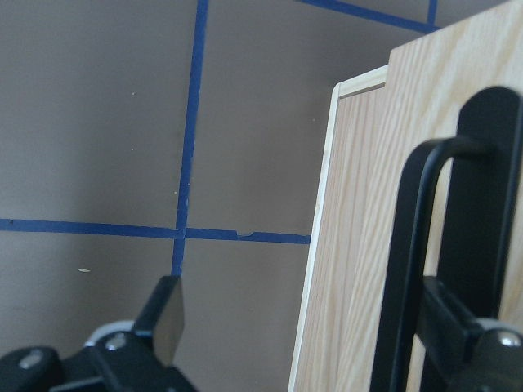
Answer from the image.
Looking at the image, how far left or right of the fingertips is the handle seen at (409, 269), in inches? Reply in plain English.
The TCP must translate sideways to align with the handle seen at (409, 269), by 1.5 inches right.
